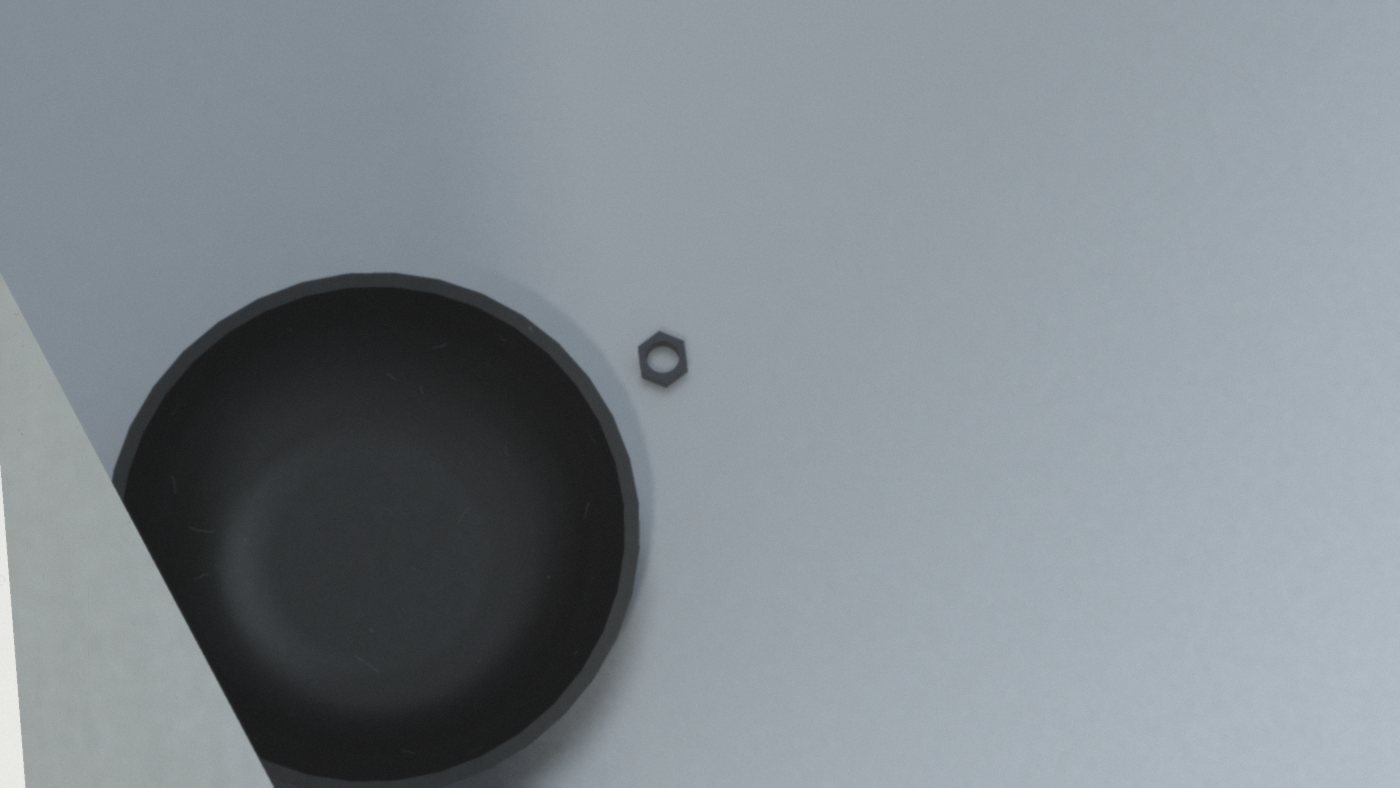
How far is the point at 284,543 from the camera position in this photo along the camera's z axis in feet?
3.500

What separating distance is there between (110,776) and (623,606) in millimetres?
377

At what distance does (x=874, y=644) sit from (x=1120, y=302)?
0.289 feet

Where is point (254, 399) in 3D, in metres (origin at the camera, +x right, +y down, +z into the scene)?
(-0.090, 0.001, 1.064)

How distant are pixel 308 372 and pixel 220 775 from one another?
0.228 m

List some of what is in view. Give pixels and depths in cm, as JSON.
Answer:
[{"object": "nut", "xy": [662, 342], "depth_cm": 107.7}]

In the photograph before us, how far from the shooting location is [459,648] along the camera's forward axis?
1062 millimetres

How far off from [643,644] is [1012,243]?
0.114 meters

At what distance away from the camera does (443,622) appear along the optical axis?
1063 mm

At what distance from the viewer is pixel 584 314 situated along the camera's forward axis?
1082 millimetres

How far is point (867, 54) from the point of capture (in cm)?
109.4

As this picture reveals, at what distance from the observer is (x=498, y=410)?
3.498ft

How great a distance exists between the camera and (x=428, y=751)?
41.08 inches

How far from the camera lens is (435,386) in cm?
106.9

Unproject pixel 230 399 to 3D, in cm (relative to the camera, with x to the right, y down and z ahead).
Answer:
(-9.5, 0.1, 106.1)
